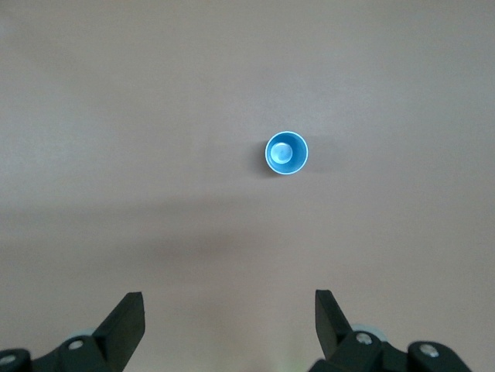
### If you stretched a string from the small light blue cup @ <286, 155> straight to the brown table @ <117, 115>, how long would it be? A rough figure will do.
0.38 m

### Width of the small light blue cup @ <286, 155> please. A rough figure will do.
0.09 m

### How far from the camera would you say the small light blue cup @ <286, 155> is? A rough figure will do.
0.64 m

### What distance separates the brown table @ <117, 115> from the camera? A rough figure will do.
0.65 m

